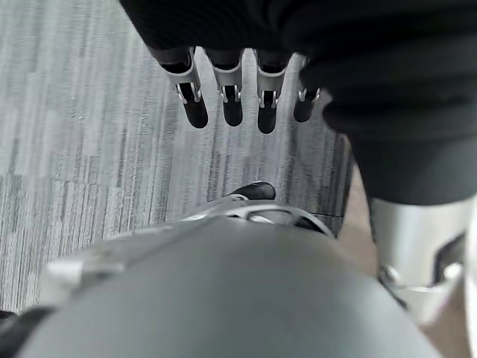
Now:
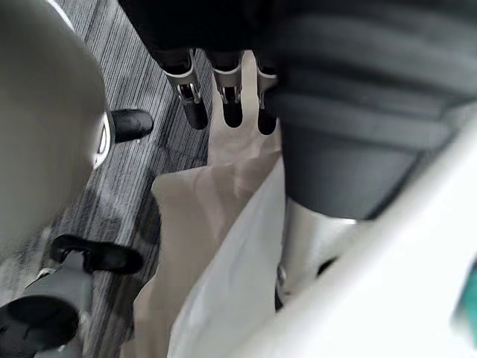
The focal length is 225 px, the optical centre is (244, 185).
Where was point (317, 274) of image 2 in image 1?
moved
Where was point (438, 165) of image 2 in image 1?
out of view
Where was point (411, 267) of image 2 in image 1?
out of view
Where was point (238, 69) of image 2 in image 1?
on the gripper
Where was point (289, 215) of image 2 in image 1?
on the gripper
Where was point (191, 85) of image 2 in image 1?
on the gripper
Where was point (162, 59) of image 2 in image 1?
on the gripper
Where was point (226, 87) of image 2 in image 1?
on the gripper
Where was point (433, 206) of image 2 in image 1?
out of view
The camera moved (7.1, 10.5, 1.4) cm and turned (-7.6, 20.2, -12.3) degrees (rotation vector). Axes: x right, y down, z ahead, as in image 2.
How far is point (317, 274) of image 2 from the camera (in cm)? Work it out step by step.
Same point in image 1: it moved, so can't triangulate
Depth ≈ 7.2 cm
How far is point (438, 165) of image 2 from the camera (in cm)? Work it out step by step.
Same point in image 1: out of view, so can't triangulate
Depth ≈ 6.2 cm
